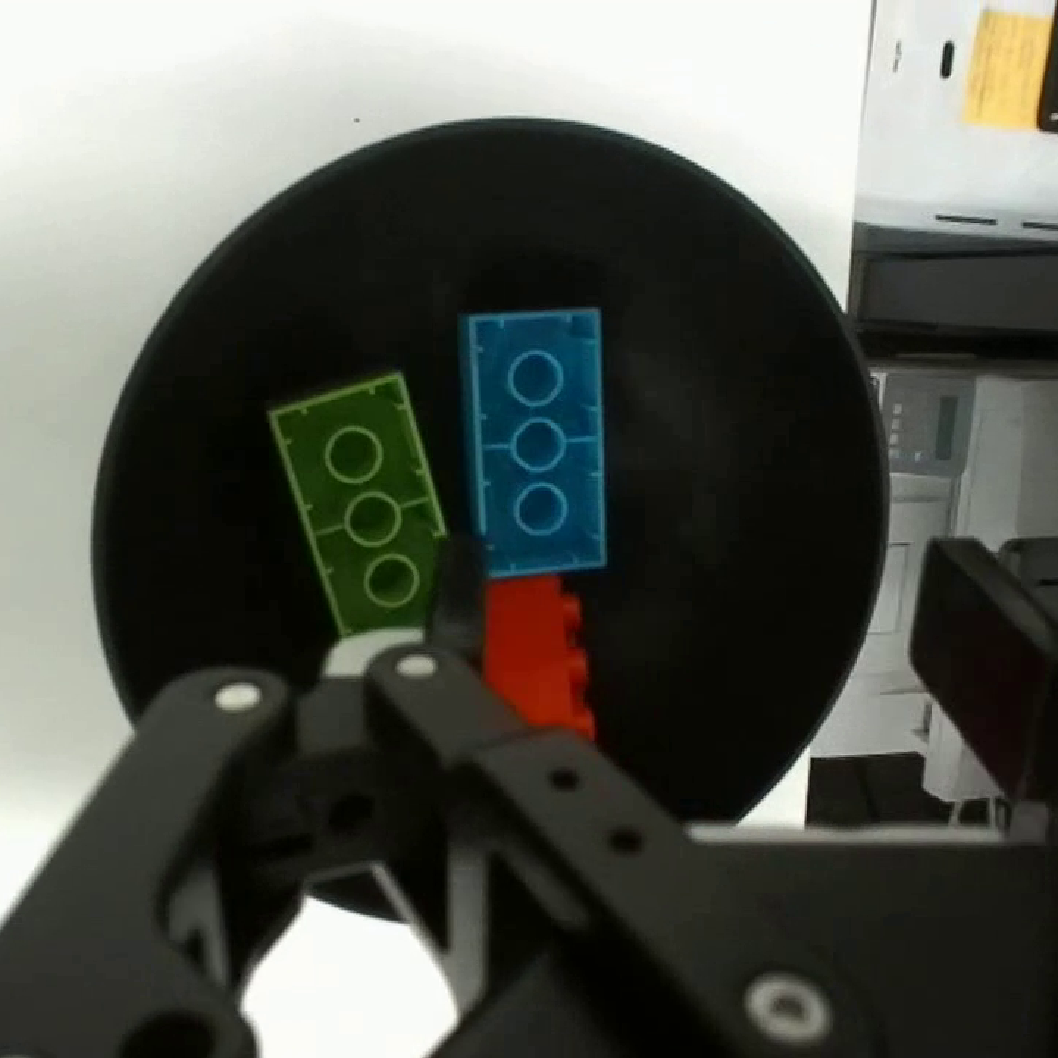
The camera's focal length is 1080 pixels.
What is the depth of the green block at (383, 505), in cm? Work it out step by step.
Physical size ≈ 3.2 cm
Edges: (303, 530), (435, 490)
Size in the image = √((435 − 303)² + (530 − 490)²) = 138 px
Distance from the camera = focal length × physical size ÷ size in the image = 1080 × 3.2 ÷ 138 = 25.0 cm
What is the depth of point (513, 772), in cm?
9.4
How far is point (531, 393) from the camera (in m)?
0.256
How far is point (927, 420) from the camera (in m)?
0.986
